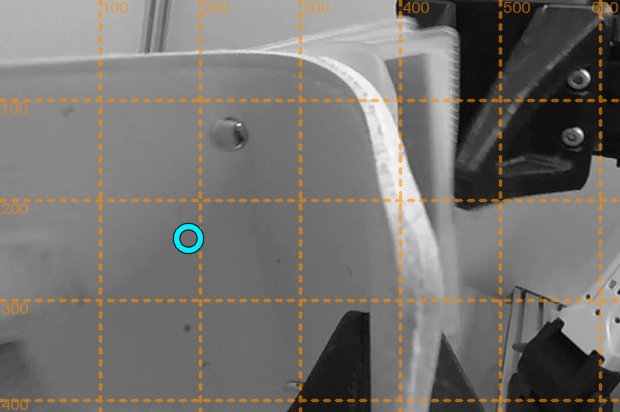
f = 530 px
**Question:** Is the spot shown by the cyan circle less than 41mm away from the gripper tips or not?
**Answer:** no

